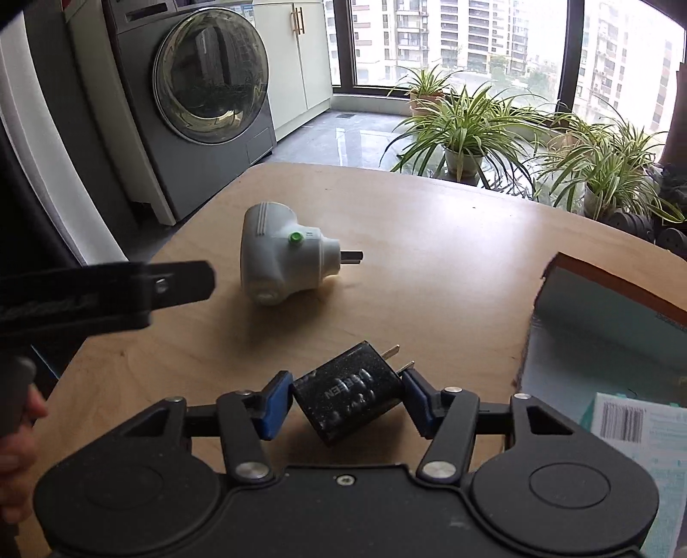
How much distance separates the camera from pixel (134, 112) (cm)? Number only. 61.6
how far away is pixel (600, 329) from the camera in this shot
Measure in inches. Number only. 6.3
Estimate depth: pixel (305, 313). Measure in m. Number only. 0.207
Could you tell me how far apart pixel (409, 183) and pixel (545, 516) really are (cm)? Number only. 31.0
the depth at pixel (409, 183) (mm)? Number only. 304
